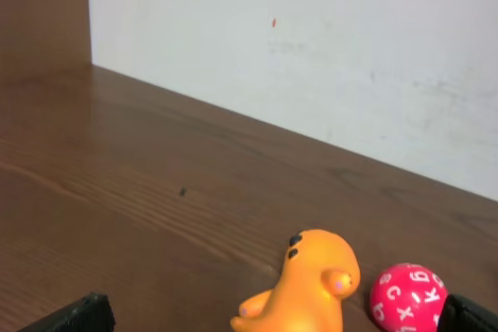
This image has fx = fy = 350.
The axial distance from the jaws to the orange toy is 0.091 m.
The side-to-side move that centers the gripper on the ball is 0.115 m right.
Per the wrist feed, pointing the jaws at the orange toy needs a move down.
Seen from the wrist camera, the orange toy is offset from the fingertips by 0.013 m right.
